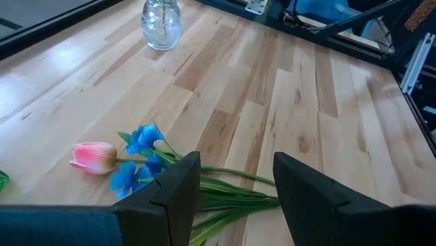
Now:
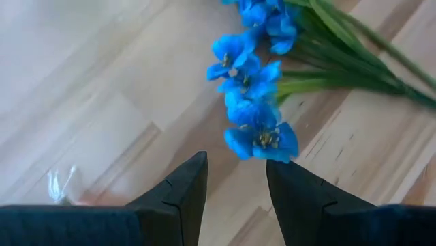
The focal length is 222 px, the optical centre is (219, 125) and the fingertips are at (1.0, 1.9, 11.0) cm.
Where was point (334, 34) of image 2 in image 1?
[217, 190]
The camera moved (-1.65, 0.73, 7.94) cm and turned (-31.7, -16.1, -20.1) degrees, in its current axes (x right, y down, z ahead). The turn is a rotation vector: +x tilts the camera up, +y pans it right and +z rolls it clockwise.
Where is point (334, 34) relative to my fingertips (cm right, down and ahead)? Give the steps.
Match in image 1: (217, 190)
Lens distortion: small
With the camera's turn undone = (217, 190) rotated by (31.7, 16.1, 20.1) degrees = (280, 73)
Disparity in x = 280 − 334 = -54 px
Pixels from centre = 280 − 219 = 61 px
Depth = (focal length × move right − pixels from centre × move ahead) ÷ disparity = (222 × (-1.65) − 61 × 7.94) ÷ (-54) = (-366.3 − 484.34) ÷ (-54) = -850.64 ÷ (-54) = 15.8 cm
Right of the camera ≈ 8.4 cm
Down from the camera ≈ -6.5 cm
From the fingertips = (right, down, depth) − fingertips = (8.4, -6.5, 15.8) − (1.0, 1.9, 11.0) = (7.4, -8.4, 4.8) cm
Between the fingers? no
